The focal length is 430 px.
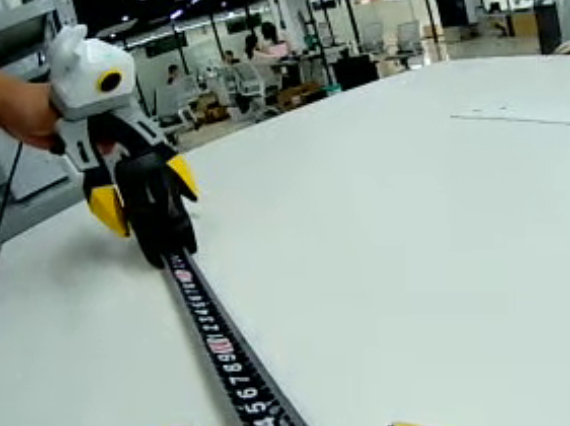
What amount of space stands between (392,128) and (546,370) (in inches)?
16.89

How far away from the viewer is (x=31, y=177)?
1212 mm

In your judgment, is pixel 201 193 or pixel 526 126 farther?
pixel 201 193

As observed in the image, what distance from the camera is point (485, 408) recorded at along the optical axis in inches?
5.14

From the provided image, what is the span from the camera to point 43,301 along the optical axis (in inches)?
13.22

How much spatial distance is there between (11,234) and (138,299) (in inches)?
39.15

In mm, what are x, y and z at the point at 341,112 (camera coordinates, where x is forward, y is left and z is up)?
(728, -98, 175)

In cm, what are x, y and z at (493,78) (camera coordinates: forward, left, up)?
(70.5, -38.6, 25.4)

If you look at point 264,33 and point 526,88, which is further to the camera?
point 264,33

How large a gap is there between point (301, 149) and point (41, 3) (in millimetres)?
930

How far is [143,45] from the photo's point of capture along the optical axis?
5268mm

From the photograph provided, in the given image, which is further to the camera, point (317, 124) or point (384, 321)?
point (317, 124)

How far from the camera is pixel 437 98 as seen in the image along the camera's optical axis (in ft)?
2.108

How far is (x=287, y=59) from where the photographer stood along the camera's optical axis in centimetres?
513.1

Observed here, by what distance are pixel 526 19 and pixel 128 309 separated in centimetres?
595.9

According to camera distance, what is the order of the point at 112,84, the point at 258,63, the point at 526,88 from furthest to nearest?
the point at 258,63
the point at 526,88
the point at 112,84

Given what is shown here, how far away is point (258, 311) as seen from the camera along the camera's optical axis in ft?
0.773

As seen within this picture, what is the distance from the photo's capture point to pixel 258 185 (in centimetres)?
45.6

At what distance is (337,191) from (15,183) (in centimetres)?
122.0

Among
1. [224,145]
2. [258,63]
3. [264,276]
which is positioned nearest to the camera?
[264,276]

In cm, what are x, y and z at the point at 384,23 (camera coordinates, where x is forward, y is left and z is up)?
(524.0, -130.8, 254.0)

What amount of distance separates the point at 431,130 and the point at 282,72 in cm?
495.3

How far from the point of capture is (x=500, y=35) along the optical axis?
4.814m
